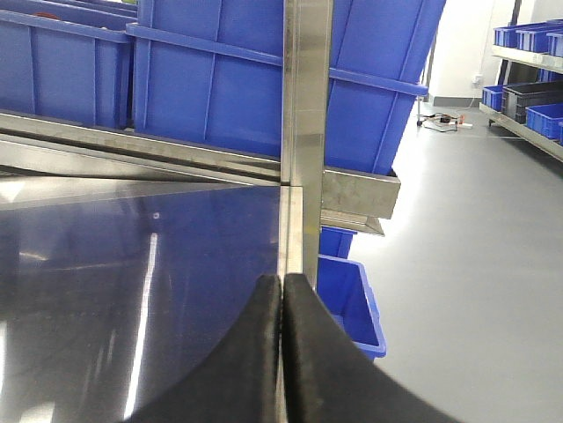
(1) If you measured straight from the surface at (220, 69) to the surface at (266, 163) with a ruler, what would you get? Measure in cm. A rough figure will do. Use a full sentence.
Solution: A straight line from the surface at (220, 69) to the surface at (266, 163) would be 16 centimetres long.
(2) distance camera the surface at (7, 255)
Measure in cm. A rough figure will do. Tell me briefly.
Solution: The scene depth at the surface at (7, 255) is 44 centimetres.
(3) Determine whether the surface at (121, 388) or the surface at (266, 163) is closer to the camera. Use a full sentence.
Solution: From the camera's viewpoint, the closer of the surface at (121, 388) and the surface at (266, 163) is the surface at (121, 388).
(4) How far off is the surface at (393, 27) from the surface at (121, 388)? Measure in cm. A rough figure will do. Use a full sentence.
Solution: The segment joining the surface at (121, 388) and the surface at (393, 27) has a length of 60 centimetres.
(5) camera to the surface at (190, 388) distance pls
Measure in cm. A rough figure will do. Use a full sentence.
Solution: The distance from the camera to the surface at (190, 388) is 7 centimetres.
(6) what depth is the surface at (220, 69) at
Measure in cm. A rough figure will do. Use a full sentence.
Solution: The range from the camera to the surface at (220, 69) is 69 centimetres.
(7) Is the surface at (544, 227) out past 100 centimetres from the camera? Return a boolean.
Solution: True
